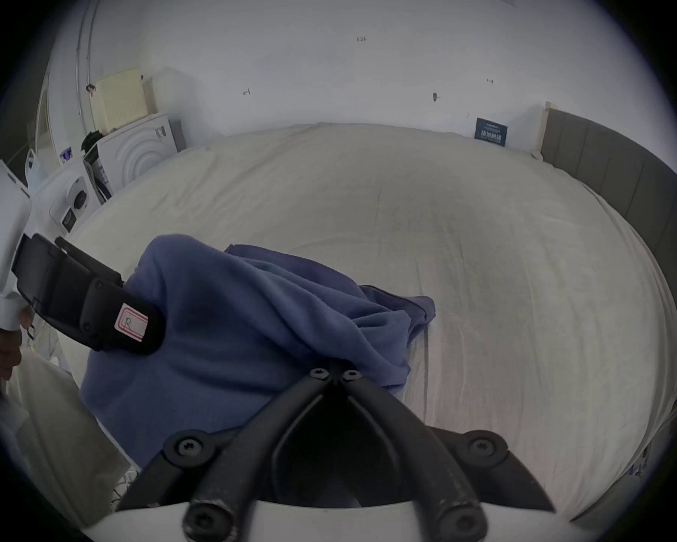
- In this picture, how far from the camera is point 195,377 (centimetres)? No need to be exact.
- Approx. 10cm
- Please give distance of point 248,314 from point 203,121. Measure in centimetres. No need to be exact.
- Approx. 157cm
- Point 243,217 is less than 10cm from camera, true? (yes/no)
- No
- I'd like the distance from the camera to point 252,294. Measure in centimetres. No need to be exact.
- Approx. 11cm
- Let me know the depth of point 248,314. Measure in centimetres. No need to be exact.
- Approx. 11cm
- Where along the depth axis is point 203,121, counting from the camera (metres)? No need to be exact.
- Approx. 0.97m
